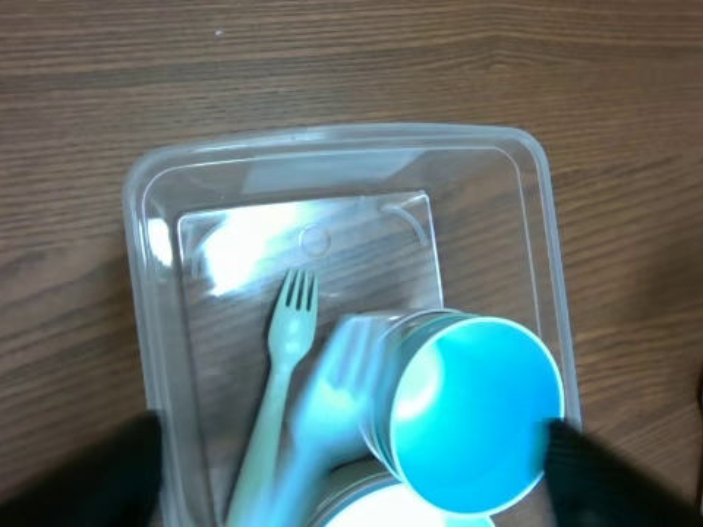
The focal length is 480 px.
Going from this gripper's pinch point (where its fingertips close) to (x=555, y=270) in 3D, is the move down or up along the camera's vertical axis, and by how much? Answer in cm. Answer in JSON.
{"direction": "up", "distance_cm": 3.1}

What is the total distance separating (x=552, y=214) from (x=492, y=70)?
0.16 m

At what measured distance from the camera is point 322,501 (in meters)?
0.26

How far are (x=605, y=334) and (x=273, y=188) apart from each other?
271mm

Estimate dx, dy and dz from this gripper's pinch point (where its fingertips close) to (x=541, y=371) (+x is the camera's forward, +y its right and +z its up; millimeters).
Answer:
(97, 77, -10)

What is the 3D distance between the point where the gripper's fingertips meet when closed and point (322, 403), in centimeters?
19.7

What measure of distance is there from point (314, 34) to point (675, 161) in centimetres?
30.4

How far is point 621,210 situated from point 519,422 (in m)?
0.23

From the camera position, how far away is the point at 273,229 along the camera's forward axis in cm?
28.1

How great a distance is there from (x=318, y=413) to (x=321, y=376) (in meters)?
0.02

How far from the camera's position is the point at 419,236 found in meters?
0.31

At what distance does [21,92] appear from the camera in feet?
0.81

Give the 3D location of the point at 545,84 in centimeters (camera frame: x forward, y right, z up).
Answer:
(34.3, 14.1, 13.0)

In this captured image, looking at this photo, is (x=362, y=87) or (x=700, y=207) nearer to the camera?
(x=362, y=87)

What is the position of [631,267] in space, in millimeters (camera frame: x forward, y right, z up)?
(363, 217, -3)

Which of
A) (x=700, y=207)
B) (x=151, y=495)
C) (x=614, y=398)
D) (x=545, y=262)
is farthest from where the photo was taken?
(x=700, y=207)

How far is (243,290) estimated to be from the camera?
276 millimetres

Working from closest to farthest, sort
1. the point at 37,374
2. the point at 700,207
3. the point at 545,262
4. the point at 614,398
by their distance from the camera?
the point at 545,262
the point at 37,374
the point at 614,398
the point at 700,207

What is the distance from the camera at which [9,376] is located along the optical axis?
0.24m

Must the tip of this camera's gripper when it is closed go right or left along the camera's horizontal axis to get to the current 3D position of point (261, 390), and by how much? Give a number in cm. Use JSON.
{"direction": "left", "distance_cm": 5.2}

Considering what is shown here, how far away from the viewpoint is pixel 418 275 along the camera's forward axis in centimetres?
30.9

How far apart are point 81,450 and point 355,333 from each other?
0.16m

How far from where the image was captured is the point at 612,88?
0.36 m

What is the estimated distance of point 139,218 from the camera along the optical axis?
0.555ft

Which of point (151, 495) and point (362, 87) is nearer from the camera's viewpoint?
point (151, 495)

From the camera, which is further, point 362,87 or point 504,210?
point 362,87

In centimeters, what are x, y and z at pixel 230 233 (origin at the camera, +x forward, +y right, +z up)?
(27.4, -6.9, 1.7)
